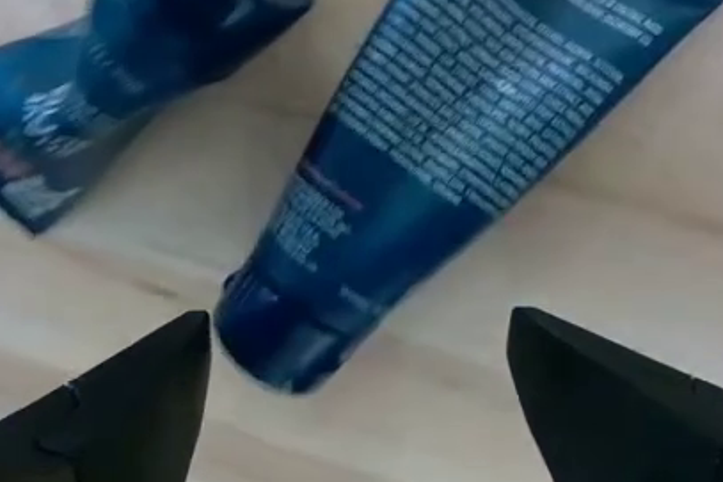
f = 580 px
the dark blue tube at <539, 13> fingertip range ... 6 cm
